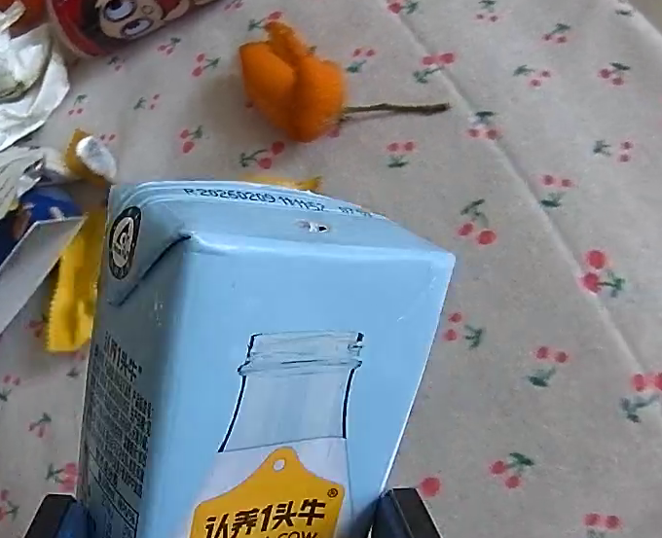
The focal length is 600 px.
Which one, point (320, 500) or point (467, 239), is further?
point (467, 239)

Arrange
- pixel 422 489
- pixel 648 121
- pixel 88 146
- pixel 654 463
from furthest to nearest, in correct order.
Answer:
1. pixel 88 146
2. pixel 648 121
3. pixel 422 489
4. pixel 654 463

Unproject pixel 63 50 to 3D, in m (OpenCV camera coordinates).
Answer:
(-0.152, -0.130, 0.372)

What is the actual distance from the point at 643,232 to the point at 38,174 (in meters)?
0.247

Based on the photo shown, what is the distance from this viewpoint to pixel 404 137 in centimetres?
26.1

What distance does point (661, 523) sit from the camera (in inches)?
6.93

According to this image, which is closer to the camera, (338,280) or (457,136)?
(338,280)

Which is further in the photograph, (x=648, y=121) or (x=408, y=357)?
(x=648, y=121)

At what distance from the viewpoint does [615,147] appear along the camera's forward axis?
231 millimetres

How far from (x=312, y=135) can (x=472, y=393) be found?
11.6 cm

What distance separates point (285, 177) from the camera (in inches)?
10.79

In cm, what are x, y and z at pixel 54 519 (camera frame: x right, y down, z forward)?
(-4.2, 3.9, 9.6)

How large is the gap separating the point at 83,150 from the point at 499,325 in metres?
0.197

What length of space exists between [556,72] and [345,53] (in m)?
0.089

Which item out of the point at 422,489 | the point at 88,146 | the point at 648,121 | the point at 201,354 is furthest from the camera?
the point at 88,146

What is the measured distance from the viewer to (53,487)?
0.257 meters

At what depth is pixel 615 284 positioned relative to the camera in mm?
211

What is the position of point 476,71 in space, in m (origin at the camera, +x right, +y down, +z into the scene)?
(0.058, -0.077, 0.263)

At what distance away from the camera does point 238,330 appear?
3.35 inches

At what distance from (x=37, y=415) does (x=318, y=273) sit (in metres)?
0.232

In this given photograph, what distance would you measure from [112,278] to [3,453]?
0.226 m

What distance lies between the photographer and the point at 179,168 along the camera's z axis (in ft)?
0.978

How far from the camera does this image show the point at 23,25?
38.4 cm
